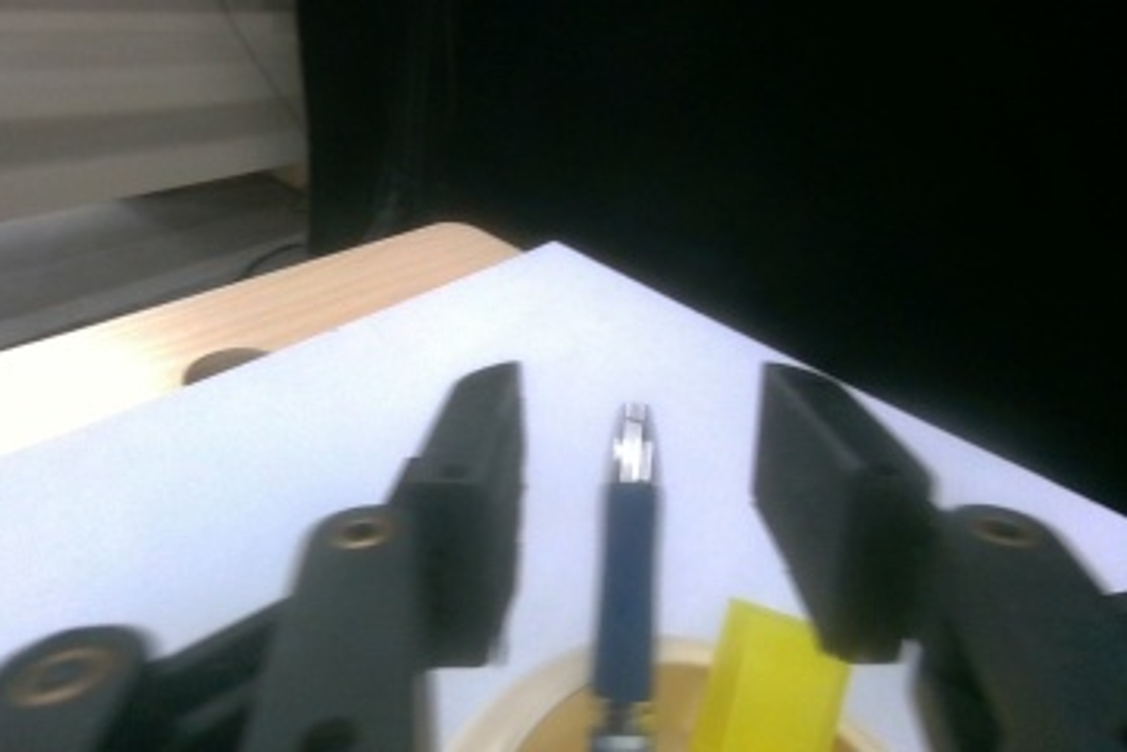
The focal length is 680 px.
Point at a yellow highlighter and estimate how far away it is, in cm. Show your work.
Location: (771, 706)
Opposite edges: (711, 674), (839, 706)
Span in pixels = sqrt((839 - 711)^2 + (706 - 674)^2) = 132 px
Actual span: about 2.2 cm
Depth = focal length * actual span / span in pixels = 680 * 2.2 / 132 = 11.3 cm
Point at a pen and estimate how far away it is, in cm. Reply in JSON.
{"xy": [624, 640], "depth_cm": 11.7}
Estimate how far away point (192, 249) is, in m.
1.697
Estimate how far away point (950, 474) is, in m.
0.368
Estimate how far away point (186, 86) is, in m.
1.369
